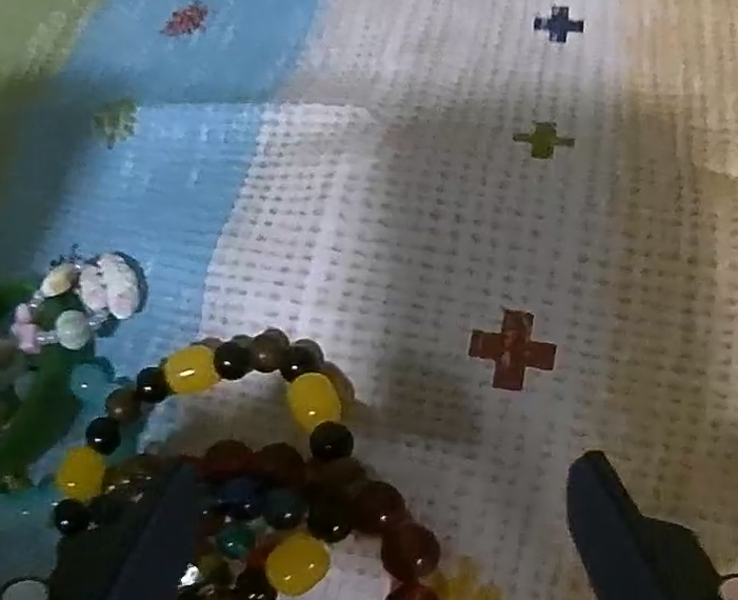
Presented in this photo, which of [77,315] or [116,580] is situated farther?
[77,315]

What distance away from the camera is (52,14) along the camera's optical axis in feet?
0.843

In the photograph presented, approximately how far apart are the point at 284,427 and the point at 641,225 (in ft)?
0.342

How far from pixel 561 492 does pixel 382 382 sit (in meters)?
0.050

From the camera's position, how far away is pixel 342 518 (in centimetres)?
13.6

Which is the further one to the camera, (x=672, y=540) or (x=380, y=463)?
(x=380, y=463)

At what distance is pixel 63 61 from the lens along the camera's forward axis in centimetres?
23.9

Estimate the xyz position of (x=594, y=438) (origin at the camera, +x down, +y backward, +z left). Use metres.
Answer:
(0.032, -0.140, -0.051)

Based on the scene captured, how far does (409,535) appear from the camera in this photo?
138mm

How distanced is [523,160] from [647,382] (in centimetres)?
6.8

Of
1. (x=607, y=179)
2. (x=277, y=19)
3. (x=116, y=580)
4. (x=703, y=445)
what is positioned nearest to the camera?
(x=116, y=580)

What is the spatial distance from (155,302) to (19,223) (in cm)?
7.6

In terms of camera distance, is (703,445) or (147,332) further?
(147,332)

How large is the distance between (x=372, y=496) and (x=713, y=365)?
87mm

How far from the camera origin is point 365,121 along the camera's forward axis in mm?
187

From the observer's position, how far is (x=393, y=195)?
174 millimetres

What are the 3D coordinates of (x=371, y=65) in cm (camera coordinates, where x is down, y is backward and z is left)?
(-7.5, -19.7, 0.0)

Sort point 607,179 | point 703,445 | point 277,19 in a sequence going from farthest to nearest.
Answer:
1. point 277,19
2. point 607,179
3. point 703,445

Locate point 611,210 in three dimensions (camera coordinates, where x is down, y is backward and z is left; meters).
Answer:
(-0.023, -0.159, -0.062)

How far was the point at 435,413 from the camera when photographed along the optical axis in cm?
15.0

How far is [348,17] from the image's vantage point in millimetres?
210

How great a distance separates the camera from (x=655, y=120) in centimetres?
16.9

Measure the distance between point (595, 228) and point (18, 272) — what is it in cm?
18.3
